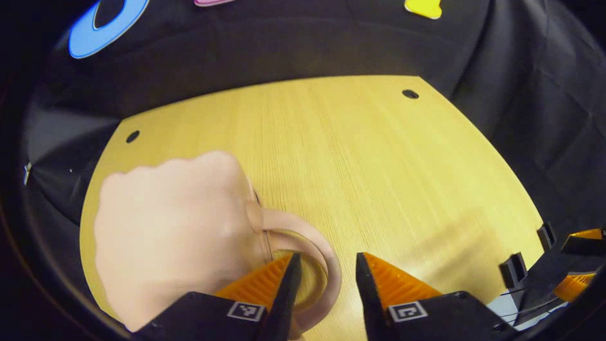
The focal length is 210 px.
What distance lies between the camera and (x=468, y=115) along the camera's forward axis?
0.538 meters

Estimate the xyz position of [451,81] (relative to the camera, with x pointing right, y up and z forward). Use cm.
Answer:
(48.2, 33.4, 48.7)

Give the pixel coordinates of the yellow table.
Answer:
(368, 153)

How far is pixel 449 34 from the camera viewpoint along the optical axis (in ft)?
1.121

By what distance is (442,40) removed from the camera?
0.370m

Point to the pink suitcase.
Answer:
(175, 224)

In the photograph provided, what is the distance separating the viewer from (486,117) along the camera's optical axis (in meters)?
0.490

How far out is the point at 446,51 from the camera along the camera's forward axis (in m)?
0.400

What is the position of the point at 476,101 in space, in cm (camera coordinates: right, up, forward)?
(58.1, 26.4, 47.3)

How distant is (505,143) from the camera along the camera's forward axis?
1.638 ft

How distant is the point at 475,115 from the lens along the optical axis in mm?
518

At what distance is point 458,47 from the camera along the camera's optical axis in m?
0.367
